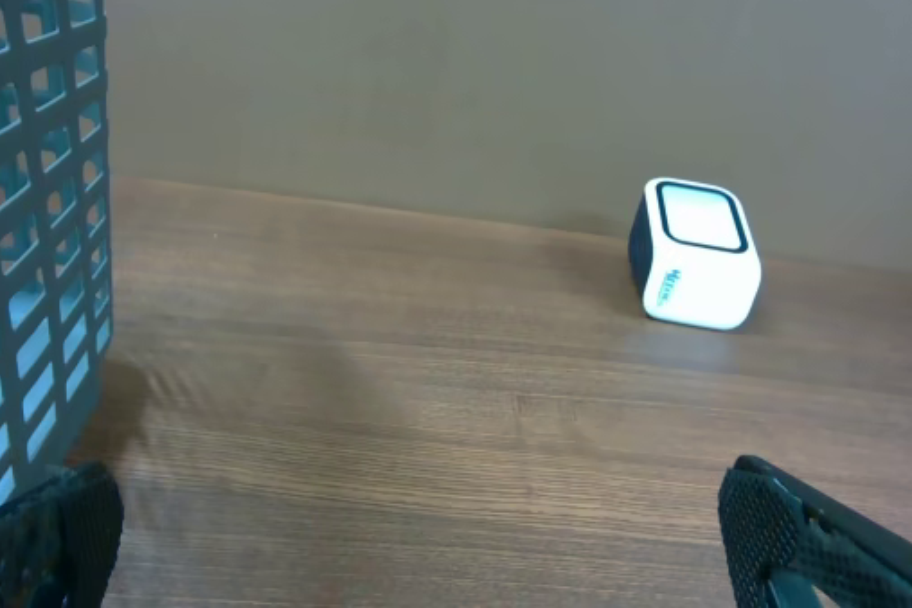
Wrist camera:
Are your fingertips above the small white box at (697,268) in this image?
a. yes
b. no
b. no
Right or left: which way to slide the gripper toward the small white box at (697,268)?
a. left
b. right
b. right
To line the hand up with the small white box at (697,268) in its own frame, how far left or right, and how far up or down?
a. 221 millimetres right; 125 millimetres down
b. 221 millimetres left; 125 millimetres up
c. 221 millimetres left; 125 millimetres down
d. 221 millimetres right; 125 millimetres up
a. 221 millimetres right; 125 millimetres down
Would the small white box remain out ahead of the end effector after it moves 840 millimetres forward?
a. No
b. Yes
a. No
